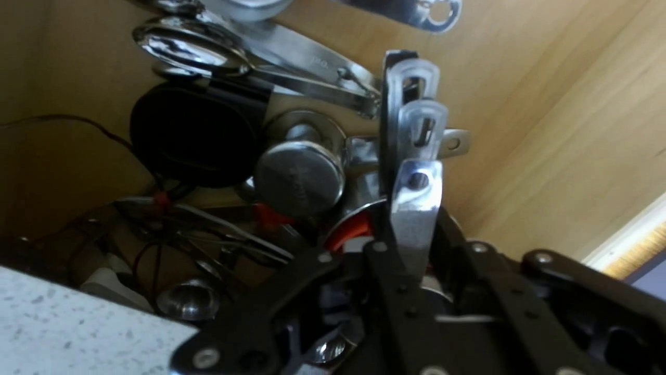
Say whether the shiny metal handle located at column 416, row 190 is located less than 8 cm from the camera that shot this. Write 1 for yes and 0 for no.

0

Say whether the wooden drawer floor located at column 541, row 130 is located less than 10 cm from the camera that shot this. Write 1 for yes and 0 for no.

0

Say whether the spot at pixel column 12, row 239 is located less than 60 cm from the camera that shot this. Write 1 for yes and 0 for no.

1

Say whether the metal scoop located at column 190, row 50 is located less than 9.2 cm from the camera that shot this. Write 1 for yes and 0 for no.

0

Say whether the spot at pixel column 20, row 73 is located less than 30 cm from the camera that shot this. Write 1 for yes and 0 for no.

1

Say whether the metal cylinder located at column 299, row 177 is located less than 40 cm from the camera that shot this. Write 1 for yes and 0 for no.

1

